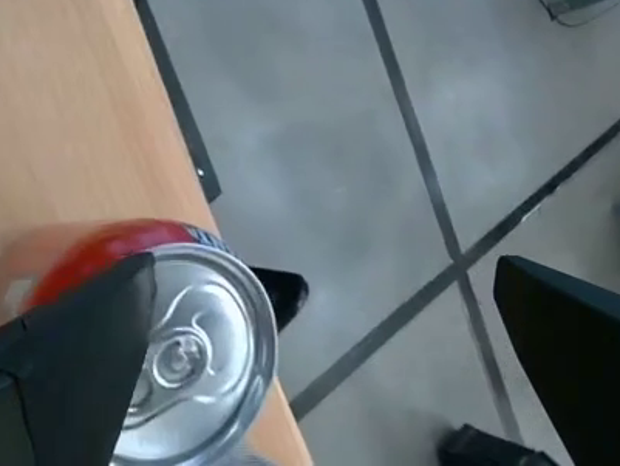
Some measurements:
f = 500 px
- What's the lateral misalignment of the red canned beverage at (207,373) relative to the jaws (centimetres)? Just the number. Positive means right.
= -3.1
